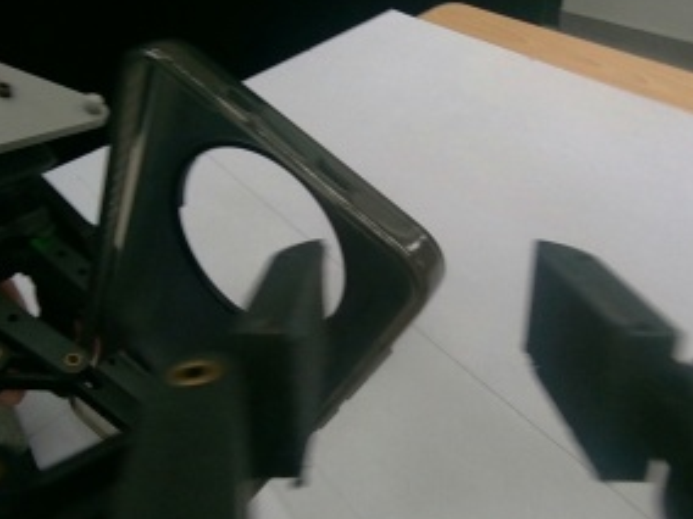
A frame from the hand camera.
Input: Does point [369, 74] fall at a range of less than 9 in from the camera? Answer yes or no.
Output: No.
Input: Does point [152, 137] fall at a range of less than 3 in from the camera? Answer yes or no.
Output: No.
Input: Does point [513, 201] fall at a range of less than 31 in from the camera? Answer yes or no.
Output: Yes.
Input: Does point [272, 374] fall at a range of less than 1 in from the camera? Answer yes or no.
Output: No.
